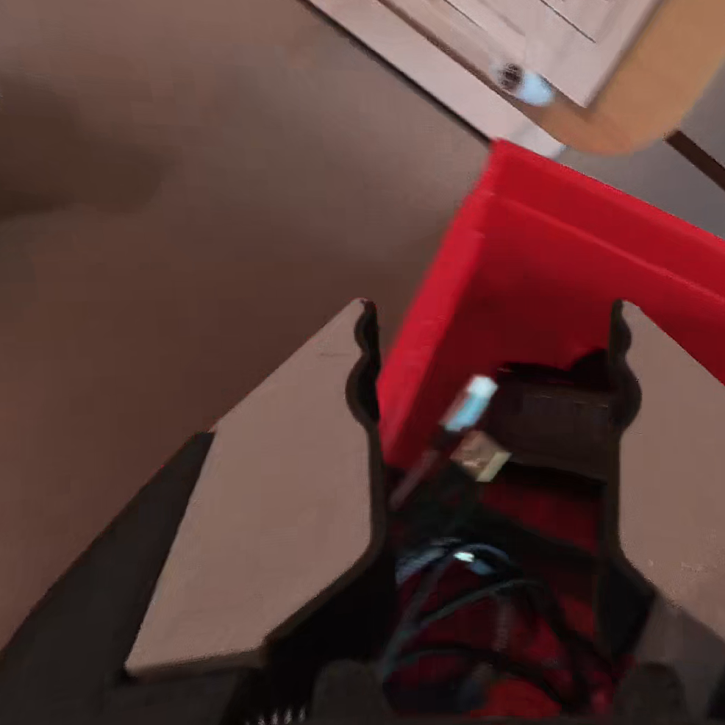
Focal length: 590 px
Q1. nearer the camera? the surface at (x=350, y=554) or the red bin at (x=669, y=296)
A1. the surface at (x=350, y=554)

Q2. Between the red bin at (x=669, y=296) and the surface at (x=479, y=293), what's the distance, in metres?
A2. 0.099 metres

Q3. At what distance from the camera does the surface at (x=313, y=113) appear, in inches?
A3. 14.8 inches

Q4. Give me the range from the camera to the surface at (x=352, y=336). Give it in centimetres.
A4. 12.0 centimetres

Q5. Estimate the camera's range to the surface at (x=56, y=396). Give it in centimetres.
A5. 29.3 centimetres

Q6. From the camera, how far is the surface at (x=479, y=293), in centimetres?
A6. 31.4 centimetres

